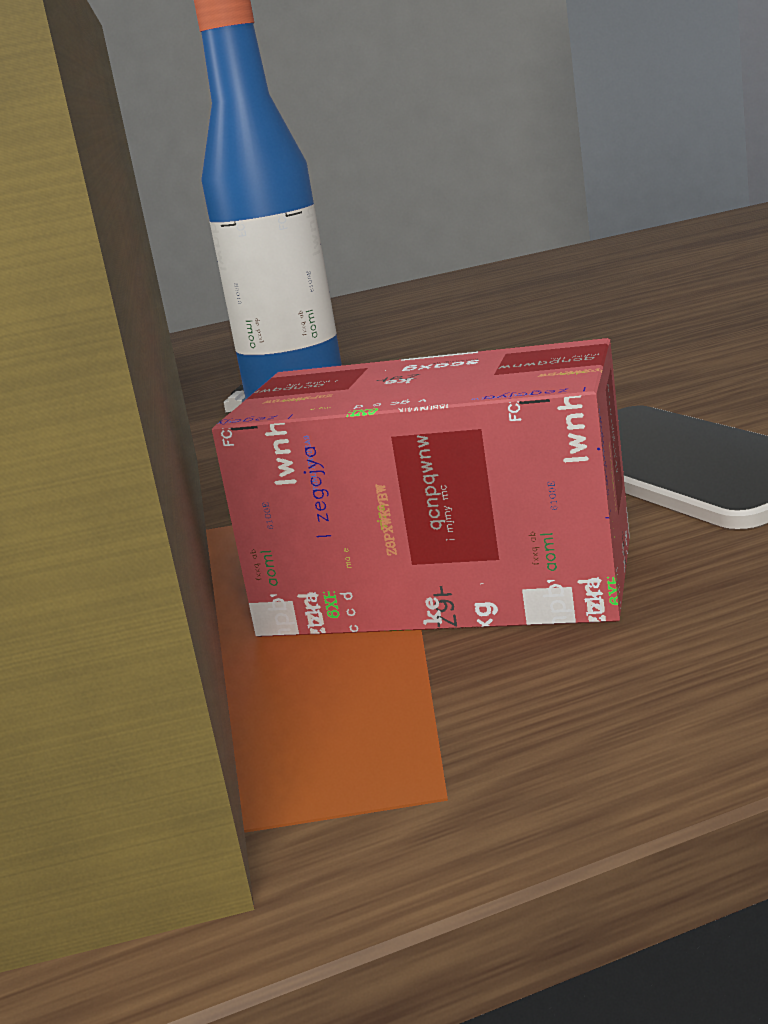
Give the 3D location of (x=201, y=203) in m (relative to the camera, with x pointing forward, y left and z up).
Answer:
(3.907, 0.580, 0.980)

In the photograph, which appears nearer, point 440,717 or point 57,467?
point 57,467

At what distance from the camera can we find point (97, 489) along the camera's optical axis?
9.88 inches

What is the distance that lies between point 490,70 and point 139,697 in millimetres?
3356

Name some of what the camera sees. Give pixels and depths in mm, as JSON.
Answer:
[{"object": "phone", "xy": [695, 467], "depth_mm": 501}]

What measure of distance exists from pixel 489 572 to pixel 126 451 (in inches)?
6.97

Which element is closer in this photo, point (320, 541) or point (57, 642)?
point (57, 642)

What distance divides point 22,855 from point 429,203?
11.333 feet

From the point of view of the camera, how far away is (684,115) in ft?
5.960

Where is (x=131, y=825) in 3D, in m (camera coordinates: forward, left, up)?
(0.276, 0.057, -0.070)

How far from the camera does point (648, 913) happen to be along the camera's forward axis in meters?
0.292

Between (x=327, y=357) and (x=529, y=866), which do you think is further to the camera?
(x=327, y=357)

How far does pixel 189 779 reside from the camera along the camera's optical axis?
275 mm

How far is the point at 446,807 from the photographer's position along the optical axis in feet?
1.034

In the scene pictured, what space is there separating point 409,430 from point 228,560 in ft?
0.478

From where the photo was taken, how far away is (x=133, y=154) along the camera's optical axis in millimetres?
3948

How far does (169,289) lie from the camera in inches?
160.69

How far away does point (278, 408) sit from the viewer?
41.4 cm
